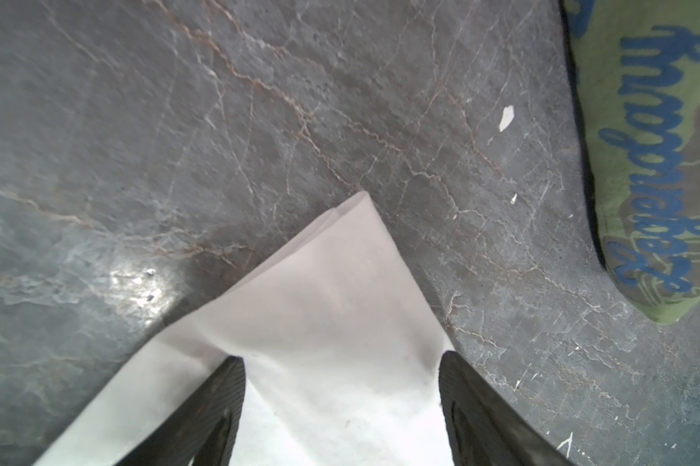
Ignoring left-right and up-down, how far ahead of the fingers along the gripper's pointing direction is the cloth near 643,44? 4.1 cm
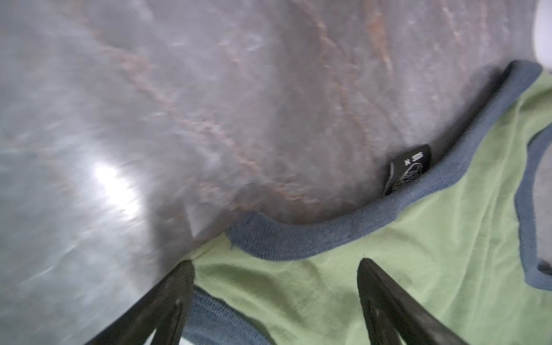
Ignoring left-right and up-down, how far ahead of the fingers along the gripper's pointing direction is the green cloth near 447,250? 4.4 cm
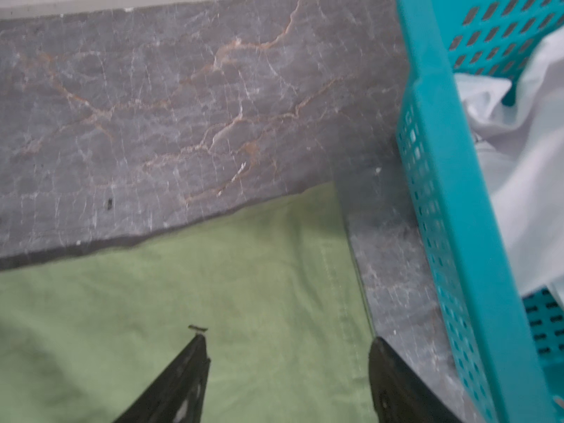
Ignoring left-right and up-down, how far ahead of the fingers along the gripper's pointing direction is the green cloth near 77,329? 6.4 cm
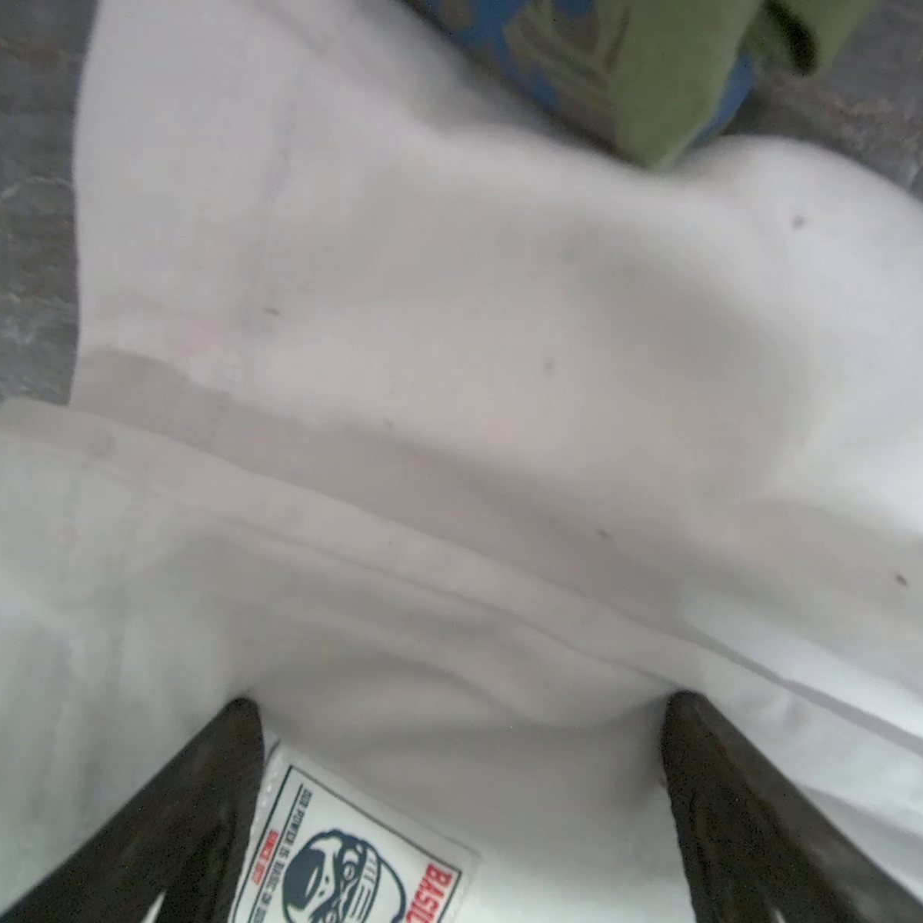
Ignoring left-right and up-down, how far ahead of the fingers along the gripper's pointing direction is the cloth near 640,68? 0.7 cm
